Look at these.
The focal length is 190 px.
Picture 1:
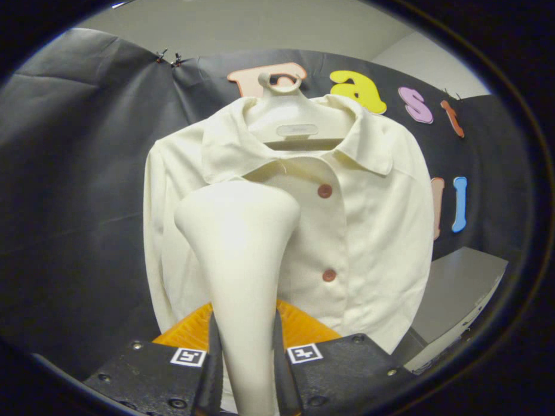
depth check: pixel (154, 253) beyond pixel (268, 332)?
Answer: yes
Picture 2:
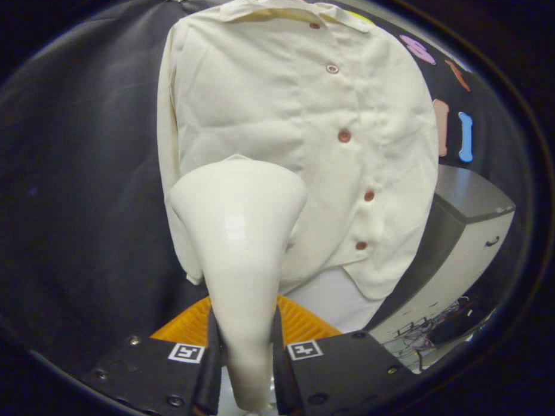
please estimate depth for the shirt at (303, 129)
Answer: approx. 187 millimetres
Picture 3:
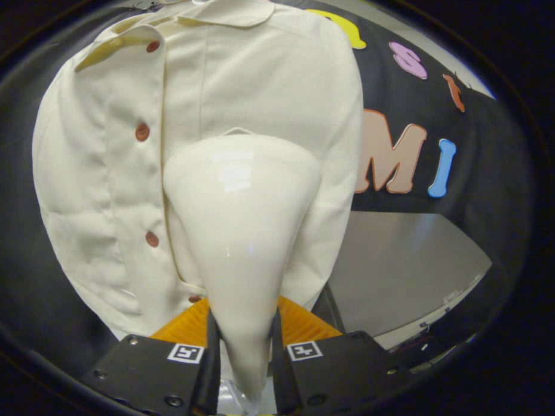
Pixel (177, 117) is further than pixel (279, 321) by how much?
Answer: approx. 21 millimetres
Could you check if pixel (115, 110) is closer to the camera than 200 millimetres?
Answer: yes
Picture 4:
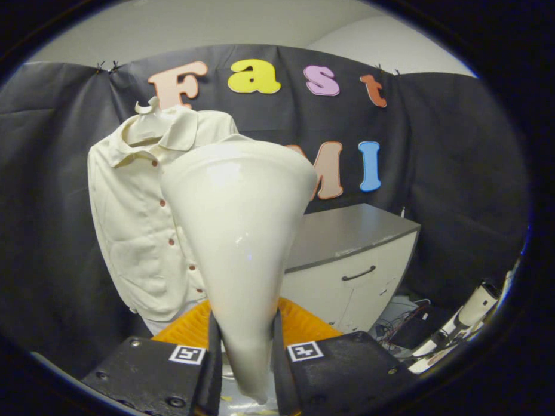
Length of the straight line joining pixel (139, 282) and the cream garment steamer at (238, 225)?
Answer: approx. 474 millimetres
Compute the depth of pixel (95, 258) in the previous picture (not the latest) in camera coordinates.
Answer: approx. 139 millimetres
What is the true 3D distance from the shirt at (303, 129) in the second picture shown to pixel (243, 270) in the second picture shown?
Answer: approx. 167 millimetres
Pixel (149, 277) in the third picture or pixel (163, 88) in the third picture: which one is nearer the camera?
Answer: pixel (163, 88) in the third picture
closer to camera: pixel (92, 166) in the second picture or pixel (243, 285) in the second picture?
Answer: pixel (243, 285) in the second picture
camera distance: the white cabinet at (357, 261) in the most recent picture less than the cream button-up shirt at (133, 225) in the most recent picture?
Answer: no
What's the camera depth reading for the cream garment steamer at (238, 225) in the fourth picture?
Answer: approx. 96 millimetres
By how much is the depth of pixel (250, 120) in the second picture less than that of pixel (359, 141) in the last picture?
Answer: 668 millimetres
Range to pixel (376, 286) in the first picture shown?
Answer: approx. 195 millimetres
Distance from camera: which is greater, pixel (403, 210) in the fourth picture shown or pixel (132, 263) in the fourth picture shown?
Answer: pixel (403, 210) in the fourth picture shown
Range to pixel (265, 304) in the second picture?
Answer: approx. 100 millimetres
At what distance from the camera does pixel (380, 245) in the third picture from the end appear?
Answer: approx. 240 millimetres
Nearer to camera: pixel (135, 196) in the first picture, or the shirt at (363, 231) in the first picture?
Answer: the shirt at (363, 231) in the first picture
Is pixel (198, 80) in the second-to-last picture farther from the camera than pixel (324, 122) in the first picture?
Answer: no
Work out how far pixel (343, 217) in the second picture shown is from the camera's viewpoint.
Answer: approx. 226 millimetres
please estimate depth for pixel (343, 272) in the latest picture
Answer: approx. 436 millimetres
